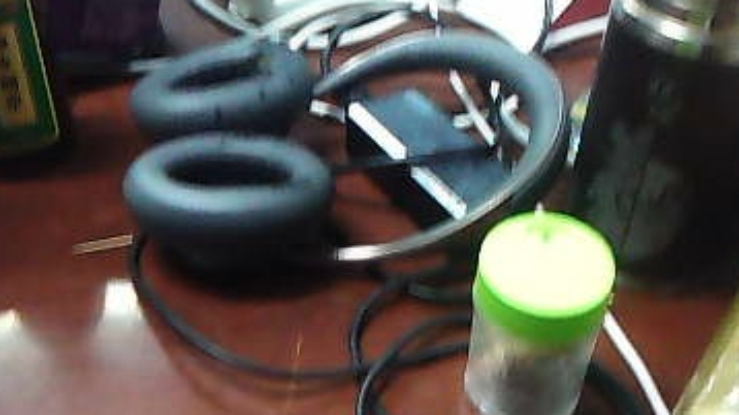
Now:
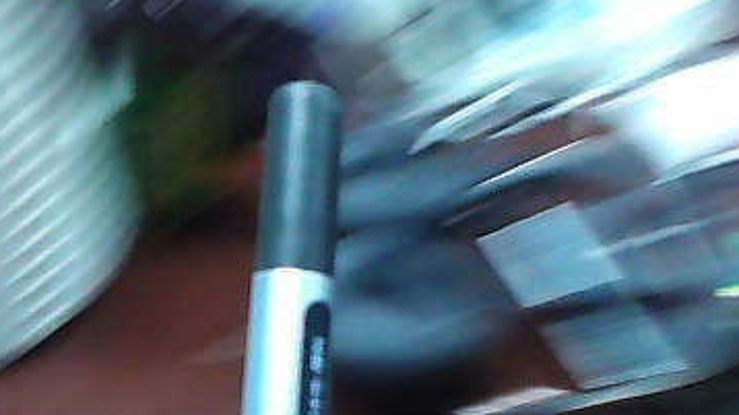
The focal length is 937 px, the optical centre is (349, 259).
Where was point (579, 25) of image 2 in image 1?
out of view
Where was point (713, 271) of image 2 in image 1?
hidden
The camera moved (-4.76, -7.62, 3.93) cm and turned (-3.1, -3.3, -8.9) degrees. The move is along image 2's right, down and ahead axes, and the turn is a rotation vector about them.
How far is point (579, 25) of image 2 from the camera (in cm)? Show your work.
Same point in image 1: out of view, so can't triangulate
Estimated depth ≈ 57.4 cm
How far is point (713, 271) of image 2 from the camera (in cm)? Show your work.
Same point in image 1: hidden, so can't triangulate
Estimated depth ≈ 42.6 cm
